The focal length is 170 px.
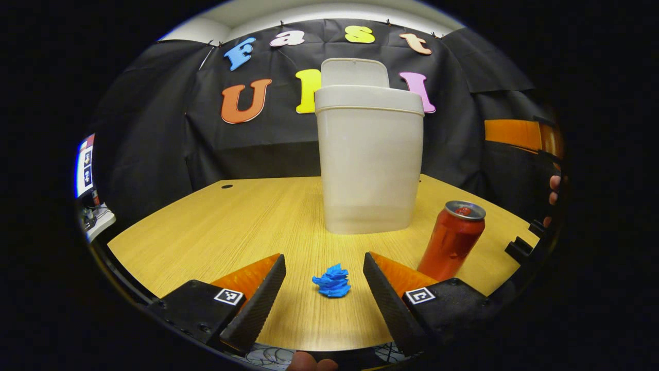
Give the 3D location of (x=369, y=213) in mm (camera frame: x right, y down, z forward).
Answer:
(75, 50, 284)

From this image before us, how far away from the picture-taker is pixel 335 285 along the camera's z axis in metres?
0.159

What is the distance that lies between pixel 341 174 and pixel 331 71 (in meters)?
0.329

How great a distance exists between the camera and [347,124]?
229 millimetres

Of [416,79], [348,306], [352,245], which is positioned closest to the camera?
[348,306]

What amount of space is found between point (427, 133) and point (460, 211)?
765mm

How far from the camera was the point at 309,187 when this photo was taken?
0.586 meters

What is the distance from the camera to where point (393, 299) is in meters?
0.070

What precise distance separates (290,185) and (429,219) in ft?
1.591

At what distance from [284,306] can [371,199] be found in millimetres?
228

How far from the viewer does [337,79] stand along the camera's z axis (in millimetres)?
337

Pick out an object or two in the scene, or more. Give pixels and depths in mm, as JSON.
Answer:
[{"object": "bin", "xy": [368, 165], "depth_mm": 252}]

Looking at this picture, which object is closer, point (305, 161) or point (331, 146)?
point (331, 146)

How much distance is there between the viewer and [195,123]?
618 millimetres

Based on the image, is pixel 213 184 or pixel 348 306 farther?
pixel 213 184

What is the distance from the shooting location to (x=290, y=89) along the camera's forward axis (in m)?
0.636

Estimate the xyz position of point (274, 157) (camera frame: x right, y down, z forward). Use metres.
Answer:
(-0.239, -0.163, 0.710)

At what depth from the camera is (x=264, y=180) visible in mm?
700
